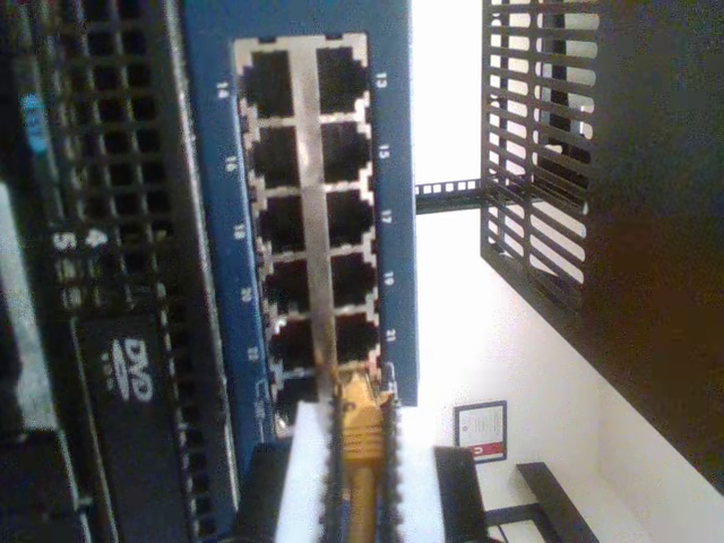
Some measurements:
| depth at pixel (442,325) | 303.2 centimetres |
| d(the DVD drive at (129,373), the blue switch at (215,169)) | 4.3 centimetres |
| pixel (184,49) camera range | 12.6 centimetres |
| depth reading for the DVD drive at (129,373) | 13.5 centimetres |
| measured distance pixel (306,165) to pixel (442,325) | 292.5 centimetres |
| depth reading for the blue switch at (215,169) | 13.4 centimetres |
